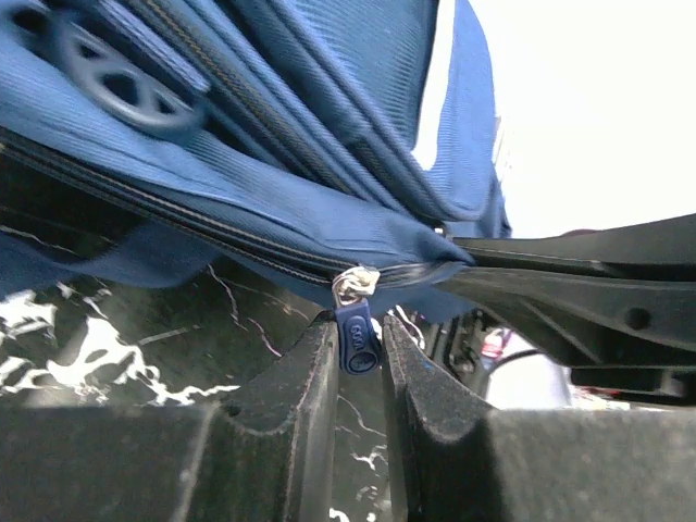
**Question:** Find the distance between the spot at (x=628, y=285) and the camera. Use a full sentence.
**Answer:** From where the picture was taken, the spot at (x=628, y=285) is about 160 mm away.

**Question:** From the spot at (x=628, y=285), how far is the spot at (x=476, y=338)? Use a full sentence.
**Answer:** The straight-line distance between the spot at (x=628, y=285) and the spot at (x=476, y=338) is 350 mm.

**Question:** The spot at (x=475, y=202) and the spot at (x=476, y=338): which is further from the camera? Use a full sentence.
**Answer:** Between the spot at (x=475, y=202) and the spot at (x=476, y=338), the greater distance from the camera belongs to the spot at (x=476, y=338).

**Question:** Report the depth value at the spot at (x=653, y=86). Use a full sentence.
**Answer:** The spot at (x=653, y=86) has a depth from the camera of 551 mm.

